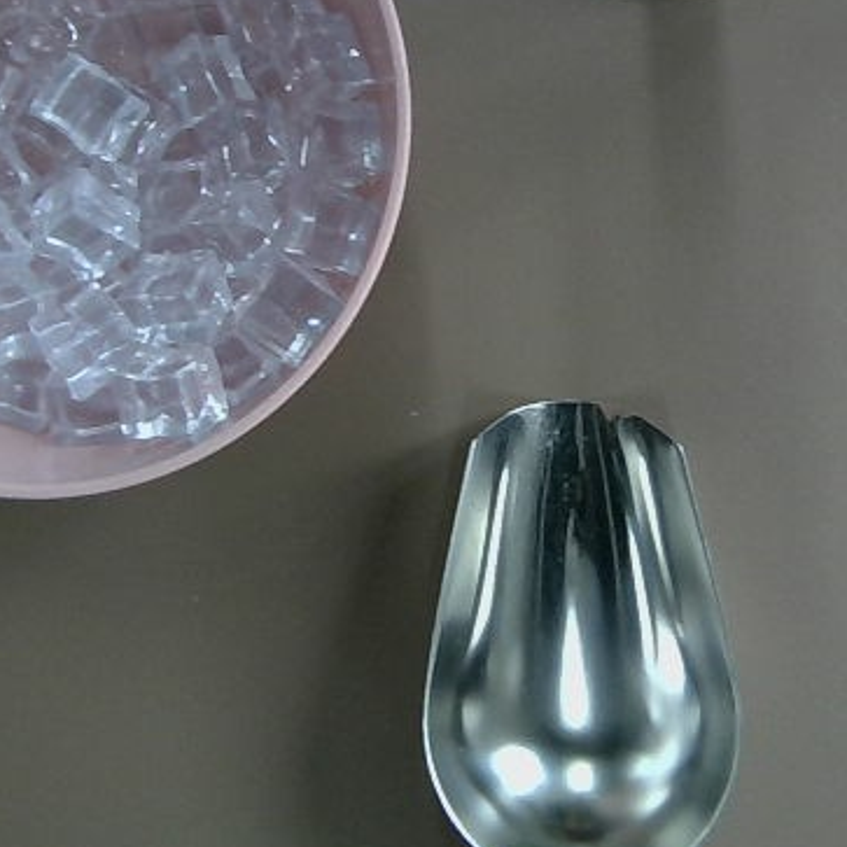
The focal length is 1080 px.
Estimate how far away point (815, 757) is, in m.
0.379
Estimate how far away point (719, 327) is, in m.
0.383
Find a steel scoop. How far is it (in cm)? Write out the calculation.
Pixel: (579, 724)
Edge pixels: (432, 641), (726, 641)
Span in pixels = 726 - 432 = 294 px
True span ≈ 9.8 cm
Depth = focal length * true span / span in pixels = 1080 * 9.8 / 294 = 36.0 cm
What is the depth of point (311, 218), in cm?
32.7
